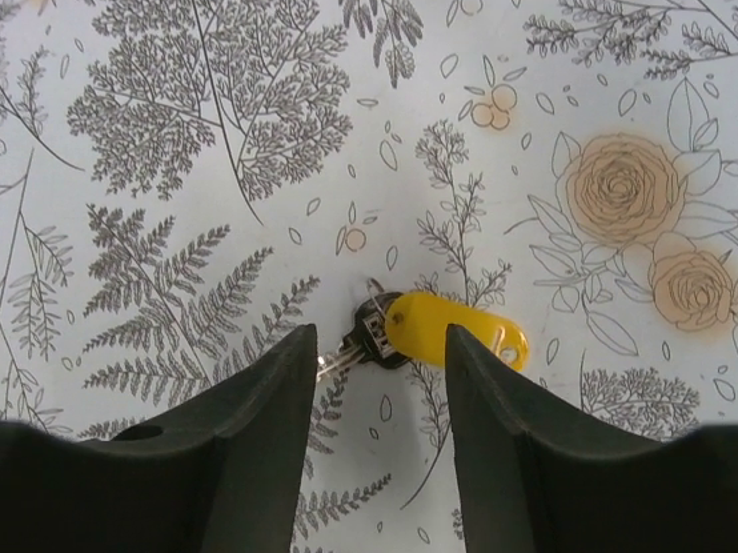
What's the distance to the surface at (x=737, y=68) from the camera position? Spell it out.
one hundred seventy-three millimetres
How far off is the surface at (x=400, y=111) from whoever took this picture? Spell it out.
one hundred eighty-five millimetres
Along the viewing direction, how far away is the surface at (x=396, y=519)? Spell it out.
one hundred seventy-six millimetres
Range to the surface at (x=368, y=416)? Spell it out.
one hundred seventy-nine millimetres
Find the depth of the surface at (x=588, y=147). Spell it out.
one hundred seventy-seven millimetres
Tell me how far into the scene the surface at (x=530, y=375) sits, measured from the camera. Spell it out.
one hundred seventy-four millimetres
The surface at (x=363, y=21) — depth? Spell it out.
one hundred eighty-eight millimetres
